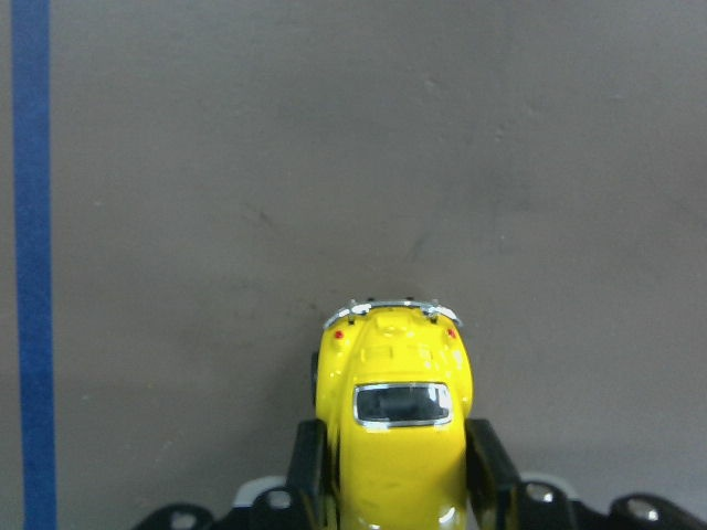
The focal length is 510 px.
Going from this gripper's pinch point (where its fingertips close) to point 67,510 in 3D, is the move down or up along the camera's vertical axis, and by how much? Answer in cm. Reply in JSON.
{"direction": "down", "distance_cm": 2.3}

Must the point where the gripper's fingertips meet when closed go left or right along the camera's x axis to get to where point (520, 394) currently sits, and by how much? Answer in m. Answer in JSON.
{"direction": "right", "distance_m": 0.045}

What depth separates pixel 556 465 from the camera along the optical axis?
0.182 metres

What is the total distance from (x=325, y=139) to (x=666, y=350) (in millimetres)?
138

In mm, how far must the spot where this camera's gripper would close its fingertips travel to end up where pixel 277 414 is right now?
41

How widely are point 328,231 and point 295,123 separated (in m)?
0.034

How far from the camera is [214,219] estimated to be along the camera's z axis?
157 mm

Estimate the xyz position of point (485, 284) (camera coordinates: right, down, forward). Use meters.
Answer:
(0.041, 0.007, 0.168)

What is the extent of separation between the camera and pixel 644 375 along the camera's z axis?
0.179m

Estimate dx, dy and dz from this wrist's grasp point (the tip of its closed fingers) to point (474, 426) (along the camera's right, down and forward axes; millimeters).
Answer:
(20, -15, -20)

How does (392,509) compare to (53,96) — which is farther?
(53,96)

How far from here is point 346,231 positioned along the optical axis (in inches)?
6.36

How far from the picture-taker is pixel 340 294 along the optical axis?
0.540 feet

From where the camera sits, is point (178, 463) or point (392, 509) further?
point (178, 463)

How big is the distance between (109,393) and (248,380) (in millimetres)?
44

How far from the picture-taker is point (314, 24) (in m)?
0.150

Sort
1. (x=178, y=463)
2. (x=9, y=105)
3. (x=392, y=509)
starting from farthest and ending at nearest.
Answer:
(x=178, y=463)
(x=9, y=105)
(x=392, y=509)

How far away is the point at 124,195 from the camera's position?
0.154 m

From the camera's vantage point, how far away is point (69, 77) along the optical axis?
14.7cm

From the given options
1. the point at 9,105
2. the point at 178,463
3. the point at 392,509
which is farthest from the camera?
the point at 178,463

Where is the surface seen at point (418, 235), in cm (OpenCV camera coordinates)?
(1.9, -0.8, 16.4)

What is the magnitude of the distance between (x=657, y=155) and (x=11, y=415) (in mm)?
225

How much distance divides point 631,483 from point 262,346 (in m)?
0.143

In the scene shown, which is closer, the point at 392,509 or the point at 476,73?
the point at 392,509

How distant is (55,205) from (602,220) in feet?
0.563

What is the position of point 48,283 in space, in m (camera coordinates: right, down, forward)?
(-0.096, 0.007, 0.156)

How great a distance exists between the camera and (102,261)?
15.7 centimetres
